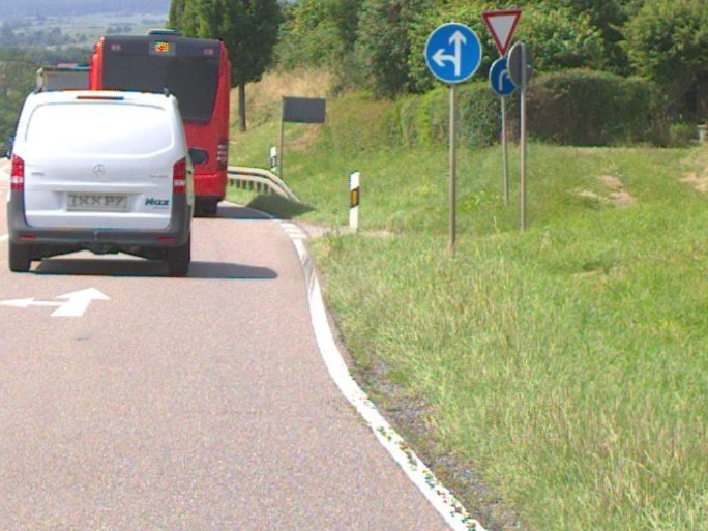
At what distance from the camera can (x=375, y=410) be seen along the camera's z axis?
63.5 ft

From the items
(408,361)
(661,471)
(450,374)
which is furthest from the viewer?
(408,361)

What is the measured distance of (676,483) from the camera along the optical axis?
13196 mm

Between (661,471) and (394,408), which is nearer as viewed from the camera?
(661,471)

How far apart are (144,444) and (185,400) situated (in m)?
2.91

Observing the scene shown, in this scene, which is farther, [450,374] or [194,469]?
[450,374]

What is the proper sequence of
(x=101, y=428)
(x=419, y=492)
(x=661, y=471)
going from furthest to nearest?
(x=101, y=428) > (x=419, y=492) > (x=661, y=471)

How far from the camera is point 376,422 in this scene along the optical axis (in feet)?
60.5

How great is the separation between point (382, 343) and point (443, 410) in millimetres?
5376

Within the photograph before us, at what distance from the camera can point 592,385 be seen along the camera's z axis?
60.8 ft

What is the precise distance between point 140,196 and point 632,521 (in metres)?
22.5

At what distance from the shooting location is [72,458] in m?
16.1

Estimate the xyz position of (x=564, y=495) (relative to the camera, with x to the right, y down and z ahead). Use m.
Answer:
(0.86, 0.93, 14.54)

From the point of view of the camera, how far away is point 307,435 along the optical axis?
17644 millimetres

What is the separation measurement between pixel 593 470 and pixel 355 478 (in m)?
1.43

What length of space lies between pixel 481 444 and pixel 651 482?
4449 mm

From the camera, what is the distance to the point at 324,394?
20299mm

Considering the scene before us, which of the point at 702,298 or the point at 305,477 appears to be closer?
the point at 305,477

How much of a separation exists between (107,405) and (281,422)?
1.35 metres

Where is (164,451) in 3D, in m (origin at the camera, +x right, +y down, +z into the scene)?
(-0.88, 0.86, 16.47)

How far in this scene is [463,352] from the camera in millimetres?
21571

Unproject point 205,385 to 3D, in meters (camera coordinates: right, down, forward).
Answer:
(-0.86, 0.69, 20.61)

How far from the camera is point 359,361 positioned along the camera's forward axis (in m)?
23.3
